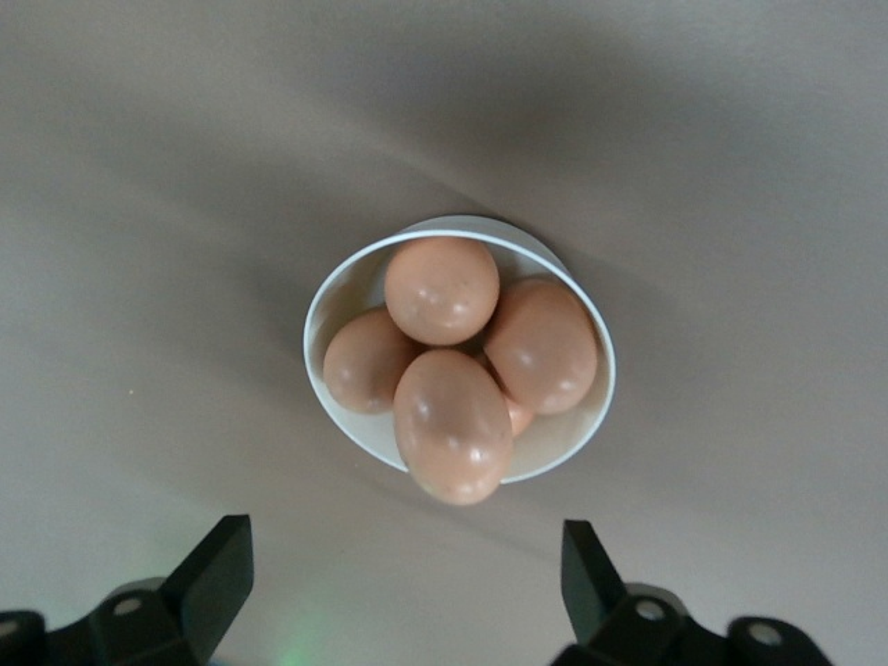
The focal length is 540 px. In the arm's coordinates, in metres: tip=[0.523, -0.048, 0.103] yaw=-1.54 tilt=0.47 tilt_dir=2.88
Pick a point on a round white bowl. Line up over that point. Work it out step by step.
Round white bowl: at (350, 292)
Going straight down, the gripper lands at: (429, 455)
Error right in the image ≈ -0.038 m
Error up in the image ≈ 0.039 m
Image right, in the arm's axes = (cos(yaw), sin(yaw)) = (cos(-1.54), sin(-1.54)) = (0.031, -1.000)
Image up, in the arm's axes = (-sin(yaw), cos(yaw)) = (1.000, 0.031)
Move = error right × image right + error up × image up = -0.038 × (0.031, -1.000) + 0.039 × (1.000, 0.031) = (0.038, 0.039) m
New position = tip + move = (0.523, -0.048) + (0.038, 0.039) = (0.561, -0.009) m
Distance to move = √(0.038² + 0.039²) = 0.054 m
Lined up already (within 0.02 m)? 0.054 ≥ 0.02, so no
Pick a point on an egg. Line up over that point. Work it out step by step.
Egg: at (451, 415)
Going straight down, the gripper lands at: (429, 455)
Error right in the image ≈ 0.007 m
Error up in the image ≈ 0.014 m
Image right, in the arm's axes = (cos(yaw), sin(yaw)) = (cos(-1.54), sin(-1.54)) = (0.031, -1.000)
Image up, in the arm's axes = (-sin(yaw), cos(yaw)) = (1.000, 0.031)
Move = error right × image right + error up × image up = 0.007 × (0.031, -1.000) + 0.014 × (1.000, 0.031) = (0.014, -0.007) m
New position = tip + move = (0.523, -0.048) + (0.014, -0.007) = (0.537, -0.055) m
Distance to move = √(0.014² + (-0.007)²) = 0.016 m
Lined up already (within 0.02 m)? 0.016 < 0.02, so yes
